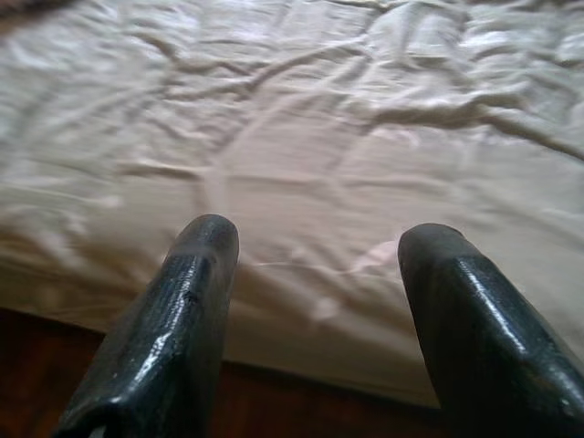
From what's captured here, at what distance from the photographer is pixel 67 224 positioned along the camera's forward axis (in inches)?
16.66

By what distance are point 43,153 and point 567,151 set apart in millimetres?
641

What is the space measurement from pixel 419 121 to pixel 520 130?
0.123 m

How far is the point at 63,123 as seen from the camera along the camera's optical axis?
49.6 centimetres

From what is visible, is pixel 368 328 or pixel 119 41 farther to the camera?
pixel 119 41

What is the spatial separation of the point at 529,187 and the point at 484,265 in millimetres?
406

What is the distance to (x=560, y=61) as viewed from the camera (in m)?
0.517

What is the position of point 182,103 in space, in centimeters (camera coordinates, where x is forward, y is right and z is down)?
(50.9, -14.7, -15.7)

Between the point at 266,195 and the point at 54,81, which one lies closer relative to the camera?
the point at 266,195

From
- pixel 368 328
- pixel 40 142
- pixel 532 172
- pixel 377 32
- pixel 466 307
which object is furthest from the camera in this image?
pixel 377 32

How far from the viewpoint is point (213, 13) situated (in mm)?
623

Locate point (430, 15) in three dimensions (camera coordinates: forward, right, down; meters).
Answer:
(0.584, 0.226, -0.322)

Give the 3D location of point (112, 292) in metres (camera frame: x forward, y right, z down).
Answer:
(0.430, -0.206, 0.088)

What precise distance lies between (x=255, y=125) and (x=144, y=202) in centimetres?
16.9

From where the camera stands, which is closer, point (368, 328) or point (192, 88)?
point (368, 328)

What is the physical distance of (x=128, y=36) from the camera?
0.596 m

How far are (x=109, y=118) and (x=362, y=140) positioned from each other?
33.9 cm

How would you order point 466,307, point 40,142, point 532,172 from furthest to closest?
point 40,142 → point 532,172 → point 466,307

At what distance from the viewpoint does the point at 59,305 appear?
49.8 centimetres

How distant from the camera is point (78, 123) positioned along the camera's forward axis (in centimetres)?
49.5

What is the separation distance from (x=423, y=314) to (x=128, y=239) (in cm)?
38.5

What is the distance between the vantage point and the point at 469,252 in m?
0.076

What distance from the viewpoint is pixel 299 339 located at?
38.3 cm
